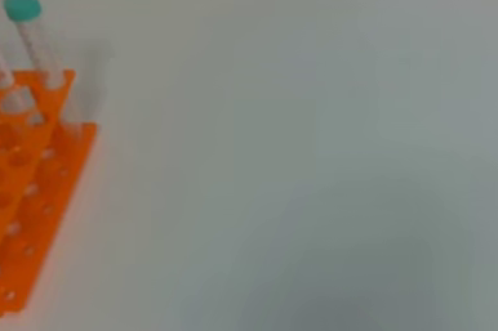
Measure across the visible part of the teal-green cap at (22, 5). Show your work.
Real span ≈ 1.9 cm
Endpoints: (6, 11), (37, 1)
Span in pixels = √((37 − 6)² + (11 − 1)²) = 33 px
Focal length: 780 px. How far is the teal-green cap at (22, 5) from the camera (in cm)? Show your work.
Distance = focal length × real span / span in pixels = 780 × 1.9 / 33 = 44.9 cm
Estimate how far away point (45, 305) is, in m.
0.468
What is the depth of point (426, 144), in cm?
53.8
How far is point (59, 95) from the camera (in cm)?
51.4
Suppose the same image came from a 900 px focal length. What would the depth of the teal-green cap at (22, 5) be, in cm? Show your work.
Distance = focal length × real span / span in pixels = 900 × 1.9 / 33 = 51.8 cm
